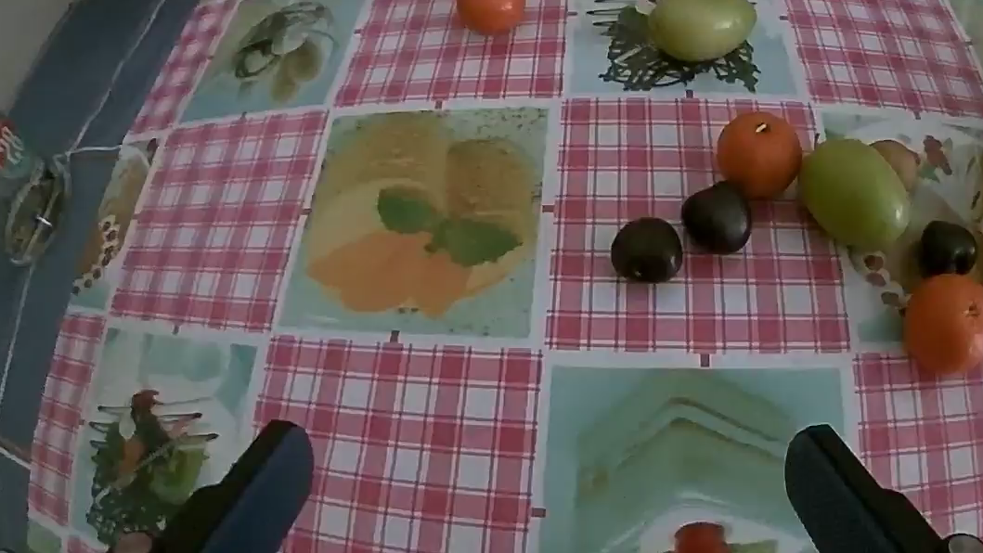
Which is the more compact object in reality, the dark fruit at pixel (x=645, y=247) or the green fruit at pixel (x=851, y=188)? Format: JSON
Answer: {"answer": "dark fruit"}
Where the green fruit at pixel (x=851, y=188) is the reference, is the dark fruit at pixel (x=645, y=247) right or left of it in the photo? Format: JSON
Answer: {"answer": "left"}
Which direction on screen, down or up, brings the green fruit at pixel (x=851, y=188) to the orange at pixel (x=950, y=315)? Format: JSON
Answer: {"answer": "down"}
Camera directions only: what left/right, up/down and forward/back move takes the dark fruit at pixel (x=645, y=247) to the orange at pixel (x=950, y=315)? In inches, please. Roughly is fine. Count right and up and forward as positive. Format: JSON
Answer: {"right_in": 4, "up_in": -1, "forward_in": -2}
